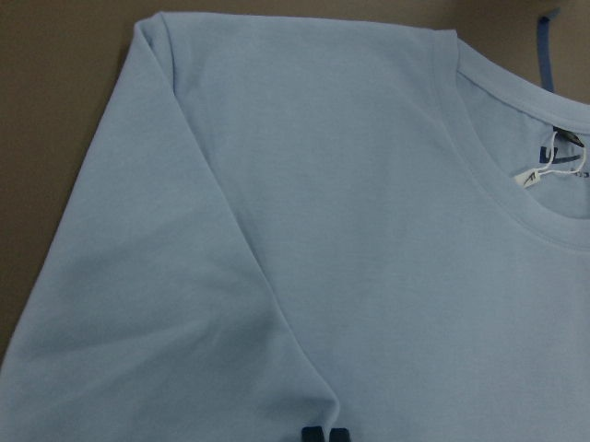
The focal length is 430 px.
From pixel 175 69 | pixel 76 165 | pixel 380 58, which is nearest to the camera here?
pixel 76 165

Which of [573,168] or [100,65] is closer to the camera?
[100,65]

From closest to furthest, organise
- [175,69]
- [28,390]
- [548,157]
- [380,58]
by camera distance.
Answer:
[28,390] → [175,69] → [380,58] → [548,157]

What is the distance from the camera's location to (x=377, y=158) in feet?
0.698

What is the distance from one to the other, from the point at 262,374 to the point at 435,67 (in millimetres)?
188

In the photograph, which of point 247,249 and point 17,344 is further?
point 247,249

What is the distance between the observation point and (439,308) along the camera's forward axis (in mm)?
201

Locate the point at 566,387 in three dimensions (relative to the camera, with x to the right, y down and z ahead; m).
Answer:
(0.136, 0.082, 0.213)

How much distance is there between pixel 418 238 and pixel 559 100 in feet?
0.489

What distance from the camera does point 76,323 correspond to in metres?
0.150

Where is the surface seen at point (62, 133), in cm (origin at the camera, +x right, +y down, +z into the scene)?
(-9.1, -3.5, 16.7)

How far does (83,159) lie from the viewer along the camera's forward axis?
0.550 ft

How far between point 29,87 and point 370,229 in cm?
15.4

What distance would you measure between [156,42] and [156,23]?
0.010m

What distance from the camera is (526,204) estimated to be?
0.237 metres

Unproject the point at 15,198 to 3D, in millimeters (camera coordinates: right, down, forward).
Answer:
(-102, -9, 156)

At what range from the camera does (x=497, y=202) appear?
23.1 centimetres

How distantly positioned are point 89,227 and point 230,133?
7.1 centimetres

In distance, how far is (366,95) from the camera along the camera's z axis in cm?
22.1

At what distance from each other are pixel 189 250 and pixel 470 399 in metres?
0.142

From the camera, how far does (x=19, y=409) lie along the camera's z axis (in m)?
0.139

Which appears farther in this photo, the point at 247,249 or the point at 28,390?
the point at 247,249

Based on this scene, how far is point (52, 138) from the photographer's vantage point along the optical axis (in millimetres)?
166
